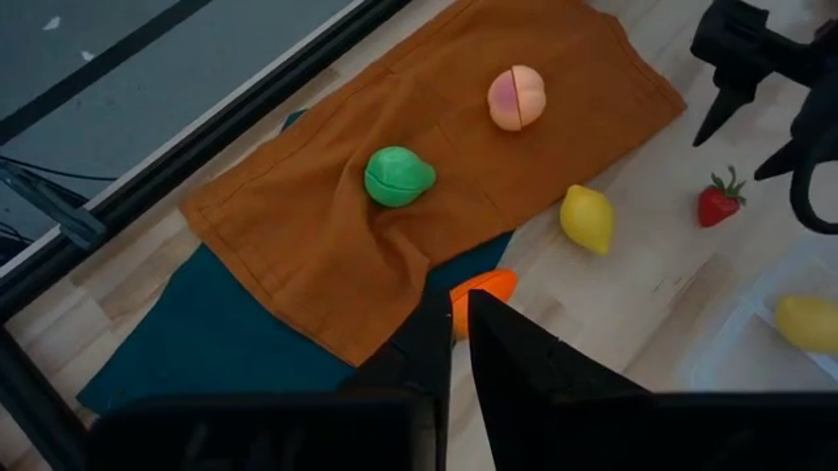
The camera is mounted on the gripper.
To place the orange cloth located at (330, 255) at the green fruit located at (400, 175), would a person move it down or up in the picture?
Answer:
Up
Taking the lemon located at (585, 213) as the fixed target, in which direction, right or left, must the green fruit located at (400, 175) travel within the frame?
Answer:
Right
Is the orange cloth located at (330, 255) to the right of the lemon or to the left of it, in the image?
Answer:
Left
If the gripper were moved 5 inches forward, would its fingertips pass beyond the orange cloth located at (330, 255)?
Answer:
No
